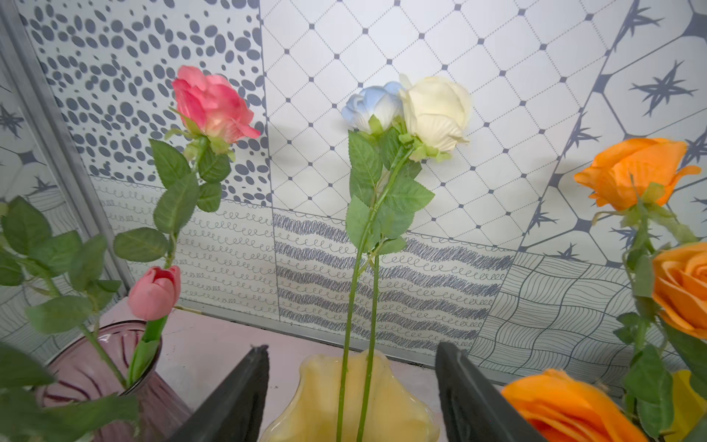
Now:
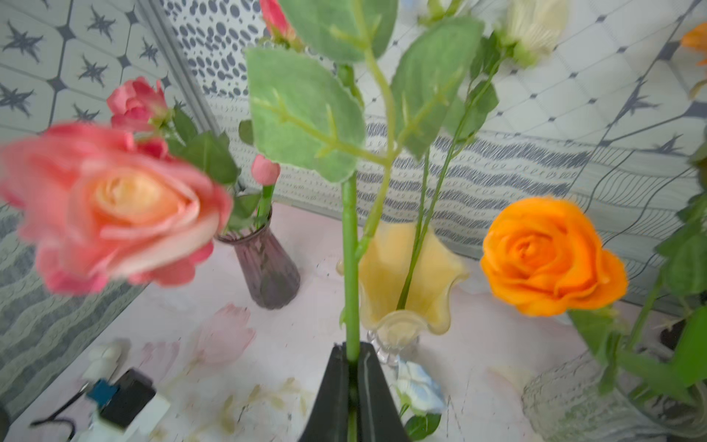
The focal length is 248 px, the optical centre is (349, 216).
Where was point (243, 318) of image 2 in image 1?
out of view
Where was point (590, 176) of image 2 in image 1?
[515, 278]
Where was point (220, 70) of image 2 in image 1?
[118, 151]
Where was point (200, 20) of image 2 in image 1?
[99, 96]
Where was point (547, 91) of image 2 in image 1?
[471, 203]
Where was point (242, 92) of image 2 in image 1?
[146, 177]
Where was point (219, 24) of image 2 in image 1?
[124, 104]
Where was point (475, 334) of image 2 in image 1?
out of view
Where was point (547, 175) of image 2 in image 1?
[480, 277]
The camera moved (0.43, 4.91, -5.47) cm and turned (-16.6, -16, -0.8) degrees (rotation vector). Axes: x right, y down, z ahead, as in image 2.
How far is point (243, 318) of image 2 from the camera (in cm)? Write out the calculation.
Match in image 1: out of view, so can't triangulate
Depth ~ 50.2 cm
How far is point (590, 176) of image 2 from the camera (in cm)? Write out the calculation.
Match in image 1: (515, 278)
Lens distortion: small
Without the rotation = (515, 278) rotated by (16.6, 16, 0.8) degrees = (632, 215)
Shift in x = 632 - 590 = 42 px
Pixels from centre = 632 - 349 = 283 px
Depth = (focal length * move right - pixels from centre * move ahead) / shift = (248 * 0.43 - 283 * (-5.47)) / 42 = (106.64 - (-1548.01)) / 42 = 1654.65 / 42 = 39.4 cm
